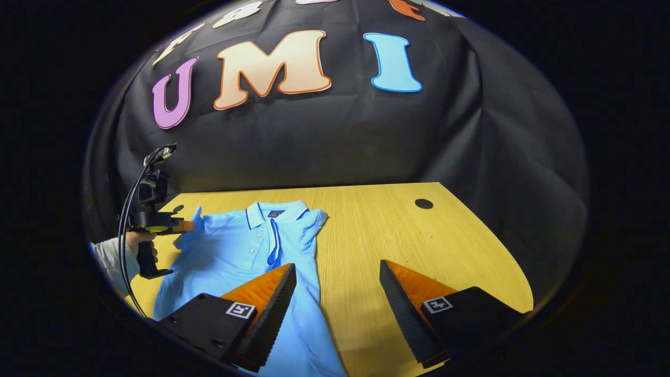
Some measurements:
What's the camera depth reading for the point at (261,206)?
0.445 m.
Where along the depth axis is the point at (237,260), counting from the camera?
0.264 m.
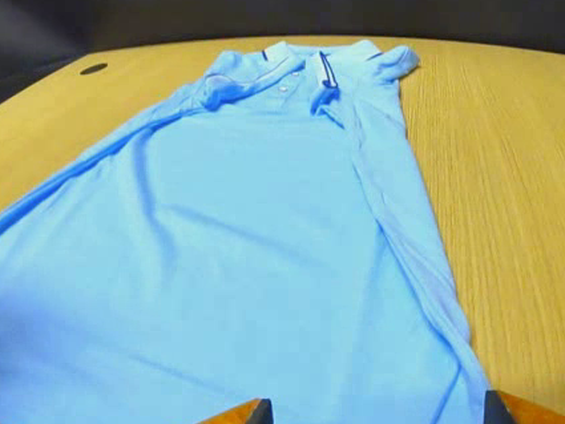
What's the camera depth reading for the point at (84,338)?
0.225 m.
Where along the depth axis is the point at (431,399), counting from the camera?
0.169 m.
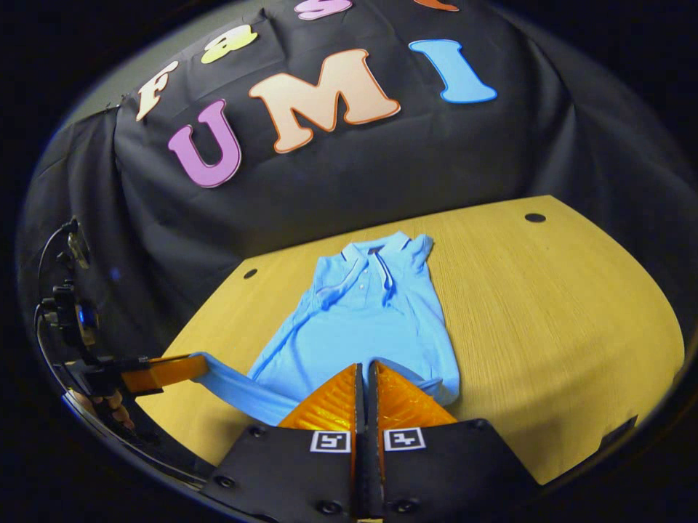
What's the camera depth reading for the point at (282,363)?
0.328 m.
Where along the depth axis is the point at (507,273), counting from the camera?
0.332 m.
